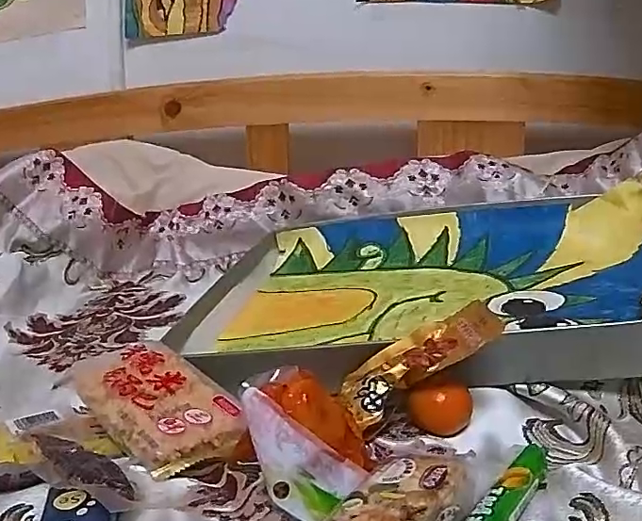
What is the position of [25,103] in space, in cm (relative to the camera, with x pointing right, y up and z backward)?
(-38.7, 21.7, -85.7)

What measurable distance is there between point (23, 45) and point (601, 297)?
0.764m

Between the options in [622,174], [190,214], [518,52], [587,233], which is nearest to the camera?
[587,233]

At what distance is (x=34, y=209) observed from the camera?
68.0 cm

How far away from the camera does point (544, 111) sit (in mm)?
734

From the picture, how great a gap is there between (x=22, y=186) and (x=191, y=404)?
0.415m

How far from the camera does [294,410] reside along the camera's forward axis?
0.295 m

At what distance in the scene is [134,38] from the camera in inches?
32.54

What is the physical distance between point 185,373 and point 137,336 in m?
0.149

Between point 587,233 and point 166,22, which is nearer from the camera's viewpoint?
point 587,233

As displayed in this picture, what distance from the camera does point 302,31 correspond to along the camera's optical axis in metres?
0.807

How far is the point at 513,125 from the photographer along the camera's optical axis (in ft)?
2.430

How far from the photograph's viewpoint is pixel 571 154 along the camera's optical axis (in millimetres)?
696

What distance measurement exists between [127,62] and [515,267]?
0.552 m

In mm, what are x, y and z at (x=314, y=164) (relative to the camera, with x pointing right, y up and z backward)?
(-8, 107, -778)

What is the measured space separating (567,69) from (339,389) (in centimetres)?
57.5

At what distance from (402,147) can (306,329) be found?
316 millimetres

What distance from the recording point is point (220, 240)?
704mm

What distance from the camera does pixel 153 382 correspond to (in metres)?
0.391

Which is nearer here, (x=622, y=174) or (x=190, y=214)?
(x=622, y=174)

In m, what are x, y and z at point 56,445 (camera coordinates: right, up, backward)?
(-0.138, -0.090, -0.335)

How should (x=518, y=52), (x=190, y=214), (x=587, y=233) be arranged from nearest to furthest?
(x=587, y=233) < (x=190, y=214) < (x=518, y=52)
